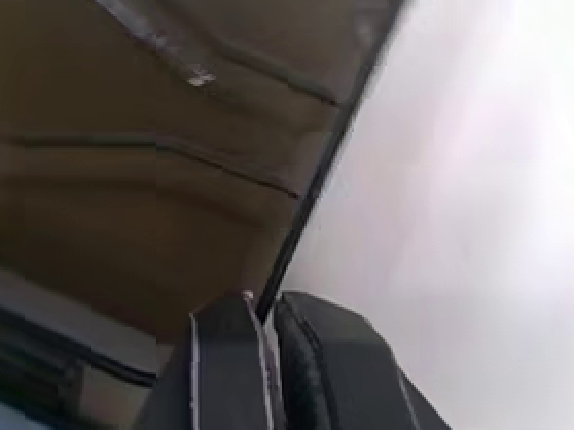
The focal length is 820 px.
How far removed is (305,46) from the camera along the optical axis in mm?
116

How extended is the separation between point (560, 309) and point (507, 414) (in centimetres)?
1.7

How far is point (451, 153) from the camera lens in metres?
0.12

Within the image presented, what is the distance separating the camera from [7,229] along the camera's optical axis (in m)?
0.11

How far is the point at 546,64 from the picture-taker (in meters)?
0.13

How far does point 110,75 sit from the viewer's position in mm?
112

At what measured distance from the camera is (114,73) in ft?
0.37

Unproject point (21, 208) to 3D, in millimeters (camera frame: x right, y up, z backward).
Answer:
(-37, 1, -108)

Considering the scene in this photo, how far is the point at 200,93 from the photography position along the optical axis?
0.11m

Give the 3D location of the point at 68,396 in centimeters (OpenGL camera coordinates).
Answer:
(-2.9, -2.4, -10.5)

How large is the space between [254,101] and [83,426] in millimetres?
50

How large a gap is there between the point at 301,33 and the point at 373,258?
0.109 feet

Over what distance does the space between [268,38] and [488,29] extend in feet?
0.11

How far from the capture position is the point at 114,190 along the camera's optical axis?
109mm

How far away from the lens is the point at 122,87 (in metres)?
0.11

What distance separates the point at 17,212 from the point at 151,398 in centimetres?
4.8

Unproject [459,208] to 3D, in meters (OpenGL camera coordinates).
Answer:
(0.025, 0.001, -0.125)
